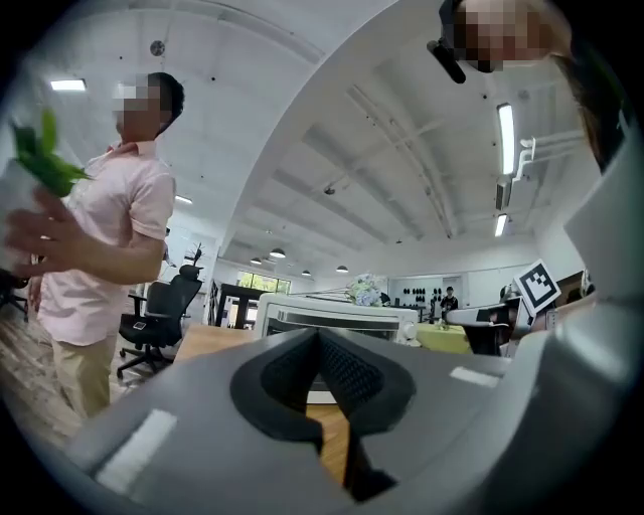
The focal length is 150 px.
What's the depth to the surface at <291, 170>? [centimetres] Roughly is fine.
approximately 323 centimetres
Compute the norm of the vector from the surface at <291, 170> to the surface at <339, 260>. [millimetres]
approximately 4560 millimetres
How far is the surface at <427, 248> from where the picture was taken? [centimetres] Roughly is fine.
approximately 509 centimetres
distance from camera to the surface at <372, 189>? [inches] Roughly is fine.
approximately 134 inches
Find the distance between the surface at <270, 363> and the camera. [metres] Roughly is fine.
approximately 0.06 metres
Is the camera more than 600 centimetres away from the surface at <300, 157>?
no
